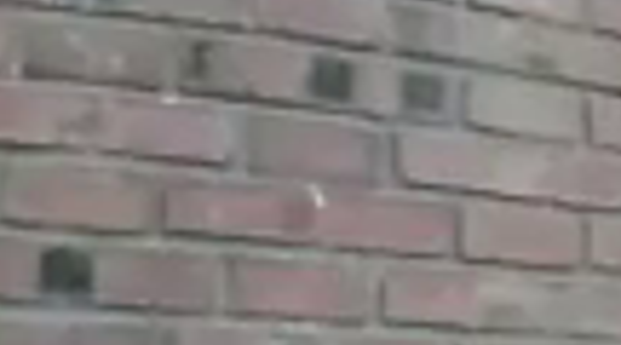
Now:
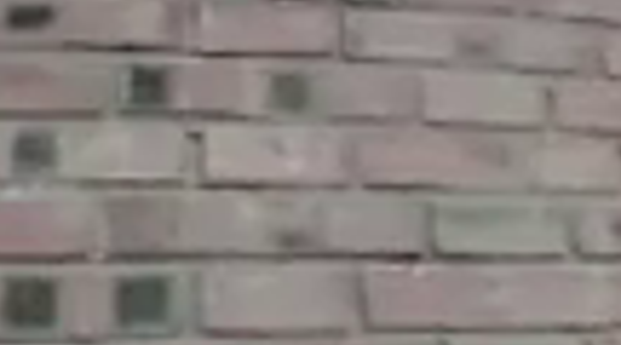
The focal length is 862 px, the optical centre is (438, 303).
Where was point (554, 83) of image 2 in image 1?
out of view
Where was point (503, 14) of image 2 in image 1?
out of view
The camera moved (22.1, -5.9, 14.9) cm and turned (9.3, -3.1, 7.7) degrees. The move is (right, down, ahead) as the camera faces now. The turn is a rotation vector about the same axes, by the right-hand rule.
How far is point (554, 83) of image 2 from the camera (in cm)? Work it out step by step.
Same point in image 1: out of view, so can't triangulate
Estimated depth ≈ 74.7 cm
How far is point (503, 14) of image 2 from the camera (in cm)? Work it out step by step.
Same point in image 1: out of view, so can't triangulate
Estimated depth ≈ 75.7 cm
